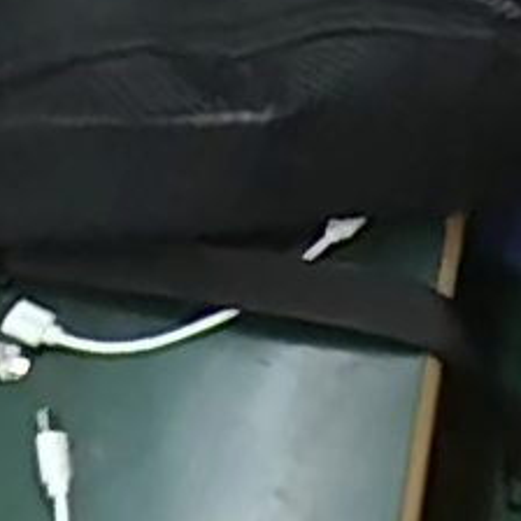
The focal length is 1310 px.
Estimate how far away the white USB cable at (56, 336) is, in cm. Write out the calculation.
Opposite edges: (0, 327), (354, 238)
Actual span ≈ 12.7 cm
Apparent span = √((354 − 0)² + (327 − 238)²) = 365 px
Depth = focal length × actual span / apparent span = 1310 × 12.7 / 365 = 45.6 cm
